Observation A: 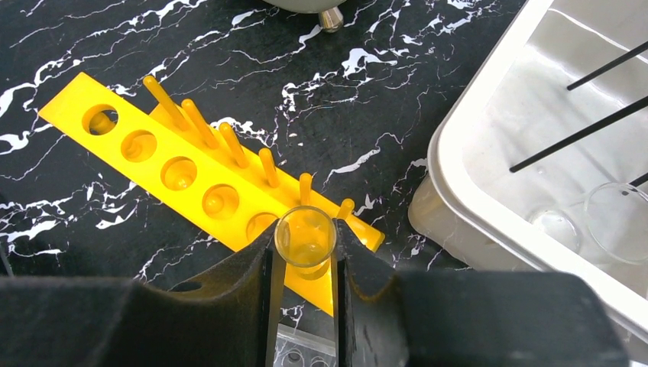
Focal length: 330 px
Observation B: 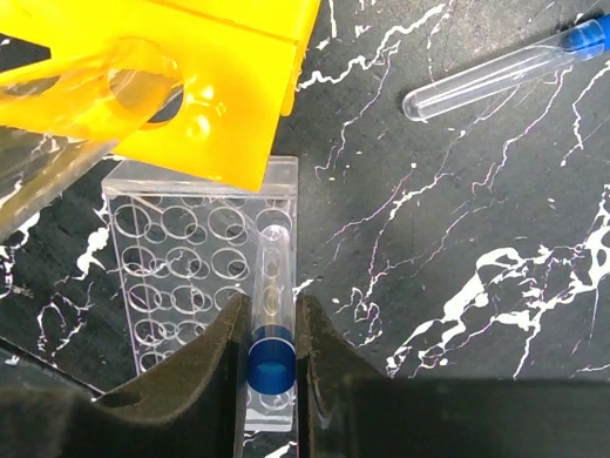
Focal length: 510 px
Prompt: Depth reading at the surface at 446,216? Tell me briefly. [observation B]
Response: The surface at 446,216 is at a depth of 0.237 meters.

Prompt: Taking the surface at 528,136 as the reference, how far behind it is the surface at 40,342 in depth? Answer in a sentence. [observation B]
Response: The surface at 40,342 is more remote from the camera than the surface at 528,136 by 0.057 meters.

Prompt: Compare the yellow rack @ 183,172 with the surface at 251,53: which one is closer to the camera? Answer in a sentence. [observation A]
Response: Of the two, the yellow rack @ 183,172 and the surface at 251,53, the one nearest the camera is the yellow rack @ 183,172.

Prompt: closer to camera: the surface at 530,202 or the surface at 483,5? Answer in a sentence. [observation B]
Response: In the comparison between the surface at 530,202 and the surface at 483,5, the closer to the camera is the surface at 483,5.

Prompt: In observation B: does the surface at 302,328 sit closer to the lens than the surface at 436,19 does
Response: Yes.

